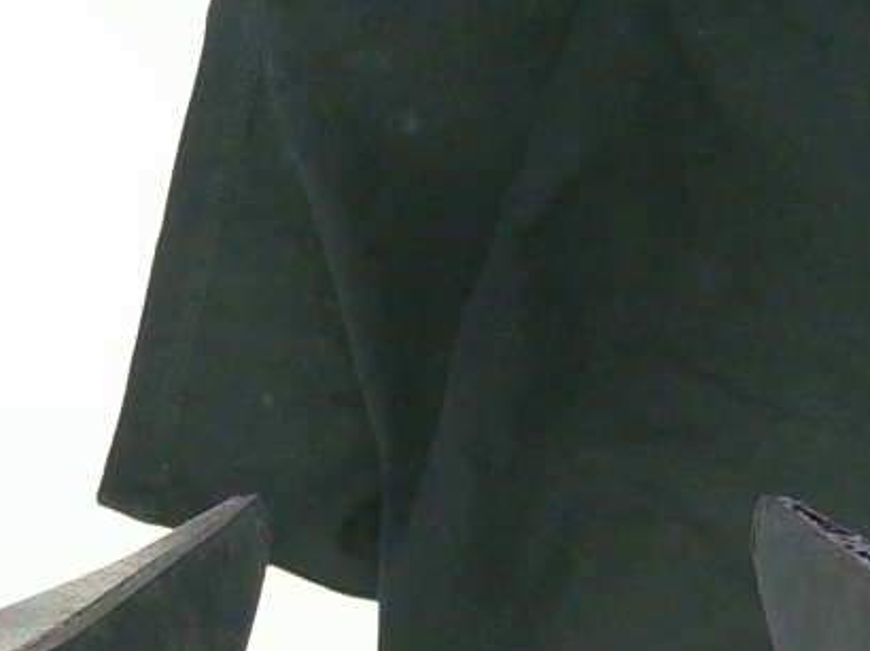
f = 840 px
Does the ray from the fingers go within 0.02 m of the black t-shirt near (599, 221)? (yes/no)
No.
What is the forward (approach-axis) distance from the jaw tips to the black t-shirt (m)? Round it. Just the number.
0.12
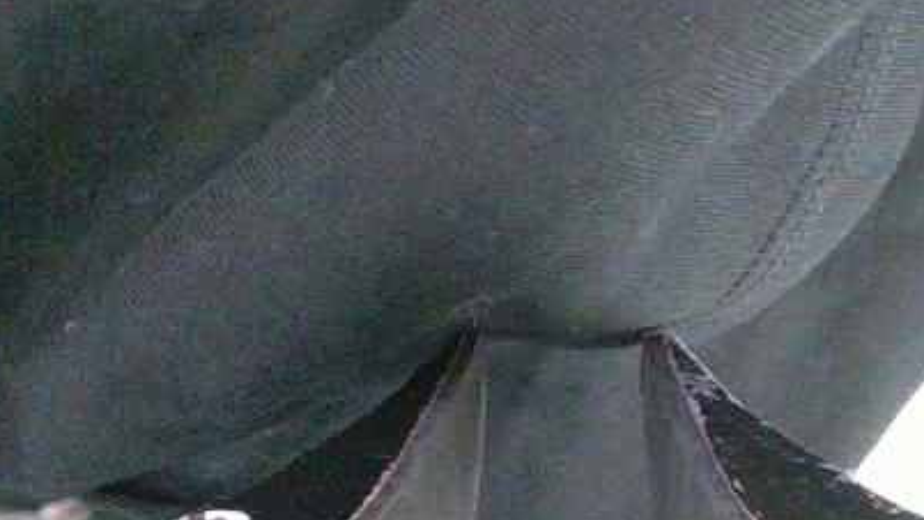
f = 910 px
Does the ray from the fingers go within 0.03 m of the black cloth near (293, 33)? (yes/no)
No.
